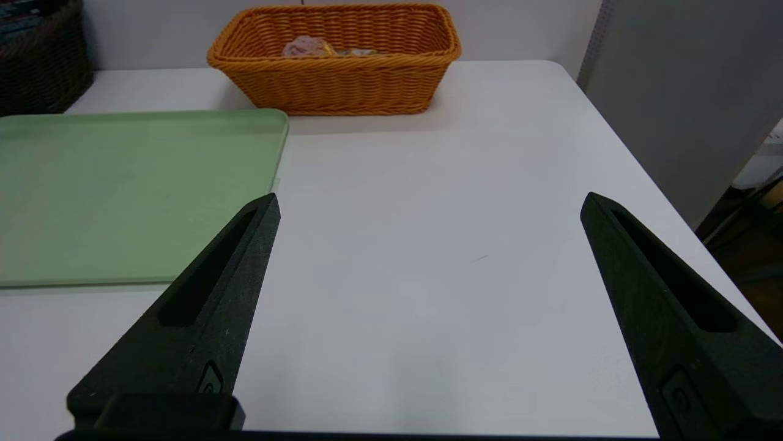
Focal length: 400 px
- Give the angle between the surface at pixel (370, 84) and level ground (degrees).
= 68
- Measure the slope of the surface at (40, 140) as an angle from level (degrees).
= 1
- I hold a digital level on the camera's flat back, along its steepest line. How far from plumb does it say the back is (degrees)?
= 44
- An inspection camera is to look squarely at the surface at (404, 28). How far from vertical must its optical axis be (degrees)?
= 75
